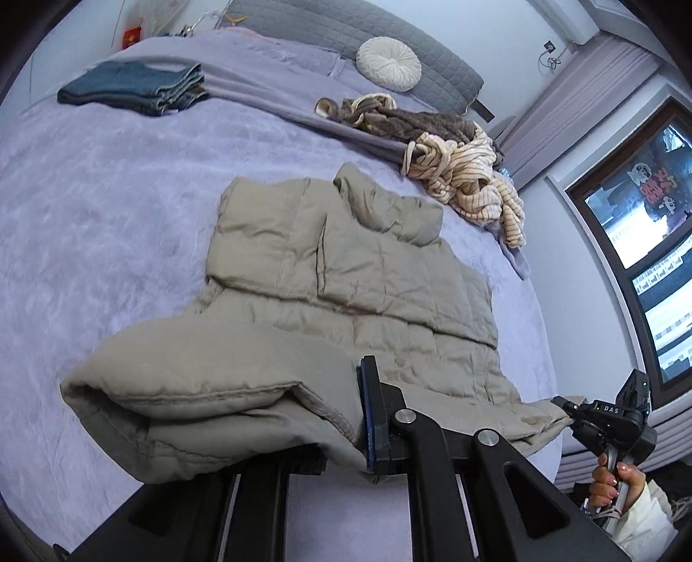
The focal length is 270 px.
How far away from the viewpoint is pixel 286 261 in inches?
13.04

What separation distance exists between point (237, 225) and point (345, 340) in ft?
0.66

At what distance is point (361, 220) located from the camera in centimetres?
45.2

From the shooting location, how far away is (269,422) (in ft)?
0.21

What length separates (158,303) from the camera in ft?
0.81

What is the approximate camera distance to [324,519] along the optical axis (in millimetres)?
209

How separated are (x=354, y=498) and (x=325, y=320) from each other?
220 millimetres

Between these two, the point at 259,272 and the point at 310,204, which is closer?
the point at 259,272

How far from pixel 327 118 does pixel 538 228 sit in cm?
134.9

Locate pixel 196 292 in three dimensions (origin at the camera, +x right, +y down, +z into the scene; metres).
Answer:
(-0.177, -0.002, 0.277)

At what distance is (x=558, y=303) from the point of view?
1059 mm

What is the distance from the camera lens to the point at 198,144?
0.37 metres

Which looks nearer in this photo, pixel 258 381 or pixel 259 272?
pixel 258 381

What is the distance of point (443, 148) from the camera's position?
591 millimetres

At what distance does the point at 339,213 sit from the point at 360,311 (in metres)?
0.17

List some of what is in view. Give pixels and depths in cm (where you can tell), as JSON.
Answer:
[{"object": "window", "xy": [648, 207]}, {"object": "large khaki quilted jacket", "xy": [346, 276], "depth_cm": 36.3}, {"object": "round white cushion", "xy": [389, 64]}, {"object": "lavender bed", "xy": [87, 215]}]

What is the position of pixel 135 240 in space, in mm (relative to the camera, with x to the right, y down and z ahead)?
(-264, -67, 250)

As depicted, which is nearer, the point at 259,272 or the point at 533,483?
the point at 533,483
